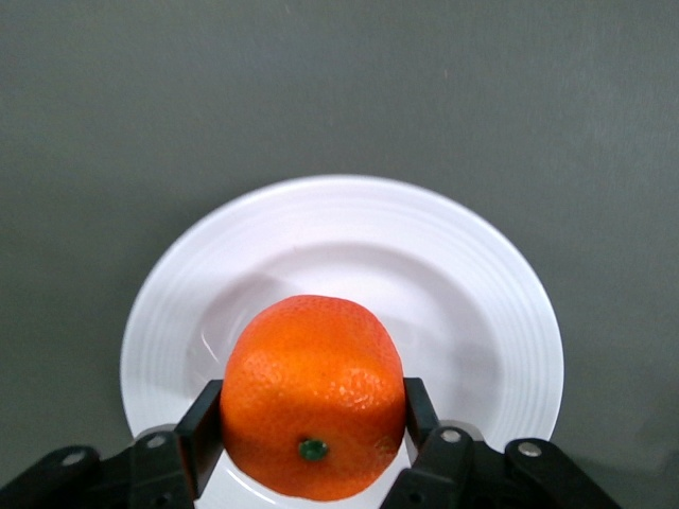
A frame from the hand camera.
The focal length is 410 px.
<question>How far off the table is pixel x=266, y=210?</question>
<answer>0.029 meters</answer>
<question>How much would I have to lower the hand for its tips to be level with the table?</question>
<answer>0.071 meters</answer>
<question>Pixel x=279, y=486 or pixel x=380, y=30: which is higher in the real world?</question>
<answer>Pixel x=279, y=486</answer>
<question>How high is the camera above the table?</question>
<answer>0.214 meters</answer>
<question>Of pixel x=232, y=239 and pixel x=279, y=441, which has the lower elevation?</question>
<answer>Pixel x=232, y=239</answer>
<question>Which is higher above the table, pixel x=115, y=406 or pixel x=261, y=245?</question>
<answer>Pixel x=261, y=245</answer>
